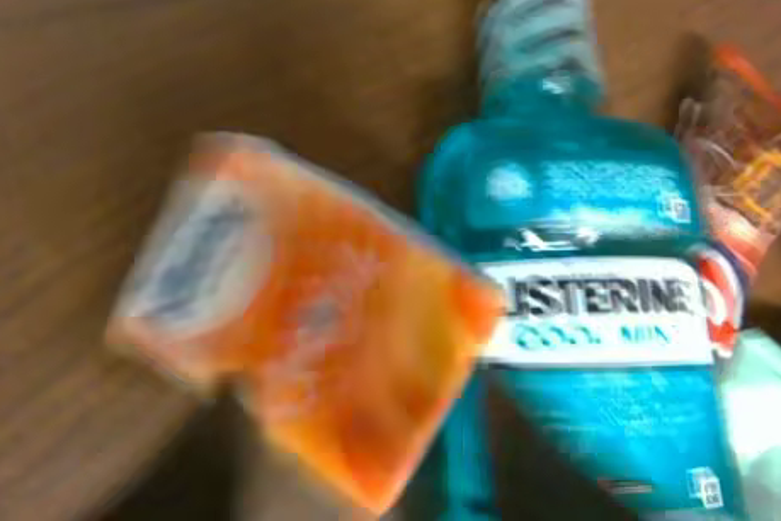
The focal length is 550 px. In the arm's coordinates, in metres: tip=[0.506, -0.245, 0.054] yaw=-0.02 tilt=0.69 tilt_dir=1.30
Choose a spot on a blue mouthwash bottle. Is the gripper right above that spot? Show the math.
Blue mouthwash bottle: at (599, 332)
Where the gripper would land: (305, 389)
Gap right in the picture ~ 0.061 m
Gap up in the picture ~ 0.015 m
Picture right, in the arm's axes = (cos(yaw), sin(yaw)) = (cos(-0.02), sin(-0.02)) = (1.000, -0.020)
Picture up, in the arm's axes = (-sin(yaw), cos(yaw)) = (0.020, 1.000)
Move = gap right * picture right + gap up * picture up = 0.061 * (1.000, -0.020) + 0.015 * (0.020, 1.000) = (0.061, 0.014) m
New position = tip + move = (0.506, -0.245) + (0.061, 0.014) = (0.567, -0.231) m
Distance to move = sqrt(0.061**2 + 0.014**2) = 0.063 m
Lined up (within 0.02 m)? 0.063 >= 0.02, so no
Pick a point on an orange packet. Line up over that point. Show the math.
Orange packet: at (752, 164)
Where the gripper would land: (305, 389)
Gap right in the picture ~ 0.142 m
Gap up in the picture ~ 0.070 m
Picture right, in the arm's axes = (cos(yaw), sin(yaw)) = (cos(-0.02), sin(-0.02)) = (1.000, -0.020)
Picture up, in the arm's axes = (-sin(yaw), cos(yaw)) = (0.020, 1.000)
Move = gap right * picture right + gap up * picture up = 0.142 * (1.000, -0.020) + 0.070 * (0.020, 1.000) = (0.143, 0.067) m
New position = tip + move = (0.506, -0.245) + (0.143, 0.067) = (0.649, -0.178) m
Distance to move = sqrt(0.143**2 + 0.067**2) = 0.158 m
Lined up to begin with (within 0.02 m)? 0.158 >= 0.02, so no
